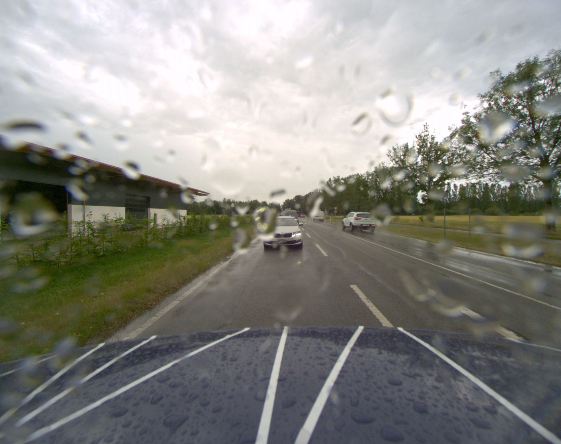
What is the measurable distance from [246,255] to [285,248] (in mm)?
1966

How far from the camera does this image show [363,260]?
293 inches

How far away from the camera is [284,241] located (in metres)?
9.62

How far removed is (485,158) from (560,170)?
480 centimetres

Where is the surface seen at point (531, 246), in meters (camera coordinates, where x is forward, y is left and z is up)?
(10.46, -12.26, -1.21)

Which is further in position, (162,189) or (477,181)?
(162,189)

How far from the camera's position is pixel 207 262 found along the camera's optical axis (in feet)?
24.4

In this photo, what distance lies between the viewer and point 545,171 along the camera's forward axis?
14.6 meters

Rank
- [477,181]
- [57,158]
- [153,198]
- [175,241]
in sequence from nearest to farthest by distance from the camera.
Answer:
1. [175,241]
2. [477,181]
3. [57,158]
4. [153,198]

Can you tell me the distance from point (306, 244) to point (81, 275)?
8.74m

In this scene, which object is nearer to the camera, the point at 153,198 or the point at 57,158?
the point at 57,158

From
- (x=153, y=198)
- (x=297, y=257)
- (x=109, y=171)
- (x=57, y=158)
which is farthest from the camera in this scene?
(x=153, y=198)

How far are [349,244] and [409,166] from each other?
25.0 metres

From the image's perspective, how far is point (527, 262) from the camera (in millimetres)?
7020

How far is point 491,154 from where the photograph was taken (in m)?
15.6

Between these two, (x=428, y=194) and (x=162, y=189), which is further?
(x=162, y=189)

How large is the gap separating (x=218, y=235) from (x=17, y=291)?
14101 millimetres

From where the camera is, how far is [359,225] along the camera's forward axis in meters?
15.9

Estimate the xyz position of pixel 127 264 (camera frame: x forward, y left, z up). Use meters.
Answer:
(9.04, 6.07, -1.67)

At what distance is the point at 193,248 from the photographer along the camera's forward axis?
13.1m

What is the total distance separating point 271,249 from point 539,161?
1989 centimetres

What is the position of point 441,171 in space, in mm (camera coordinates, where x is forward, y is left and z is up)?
(28352, -21322, 6636)

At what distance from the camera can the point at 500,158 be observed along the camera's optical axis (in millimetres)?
14988
